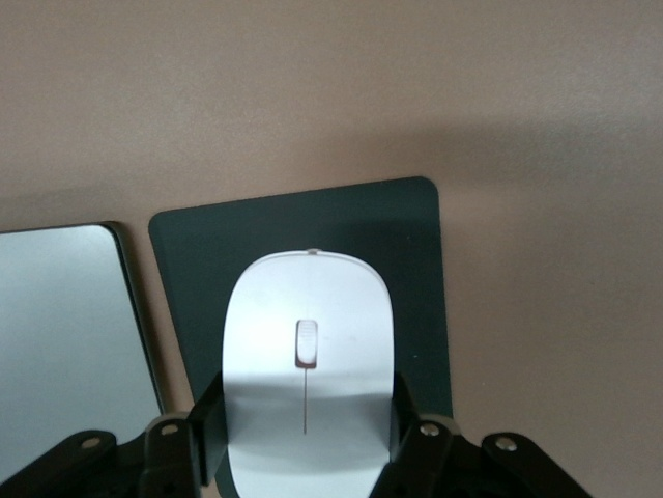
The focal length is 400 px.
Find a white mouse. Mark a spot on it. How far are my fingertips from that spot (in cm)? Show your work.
Where the fingertips would meet: at (309, 405), depth ~ 16.4 cm
White mouse: at (307, 367), depth ~ 12.8 cm
Forward = object depth - fingertip depth = 12.8 - 16.4 = -3.6 cm
Right of the fingertips ~ 0.1 cm
Down from the fingertips ~ -2.6 cm
Straight-line distance = sqrt(forward**2 + right**2 + down**2) = sqrt((-3.6)**2 + 0.1**2 + (-2.6)**2) = 4.4 cm
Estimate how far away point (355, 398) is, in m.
0.130
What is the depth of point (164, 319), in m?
0.244
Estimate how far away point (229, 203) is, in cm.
22.3
